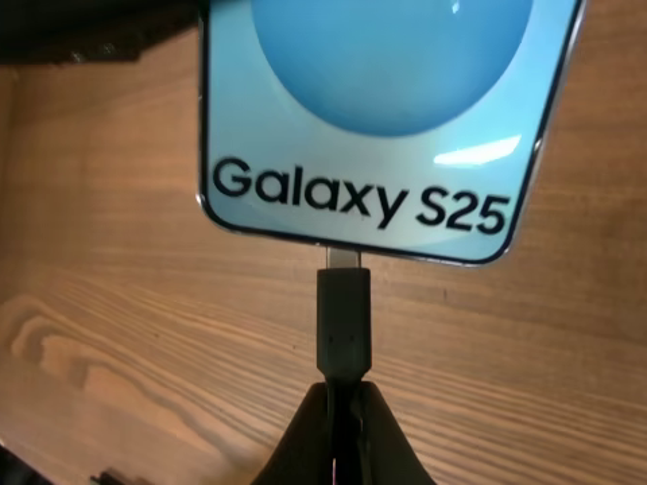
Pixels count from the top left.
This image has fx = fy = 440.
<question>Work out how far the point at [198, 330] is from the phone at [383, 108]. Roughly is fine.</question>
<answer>About 43 centimetres</answer>
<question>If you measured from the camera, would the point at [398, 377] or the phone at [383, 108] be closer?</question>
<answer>The phone at [383, 108]</answer>
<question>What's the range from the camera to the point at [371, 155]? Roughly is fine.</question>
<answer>About 9 centimetres</answer>
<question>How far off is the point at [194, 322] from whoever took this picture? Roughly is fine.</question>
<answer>About 48 centimetres</answer>
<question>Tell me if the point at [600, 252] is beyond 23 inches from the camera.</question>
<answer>No</answer>
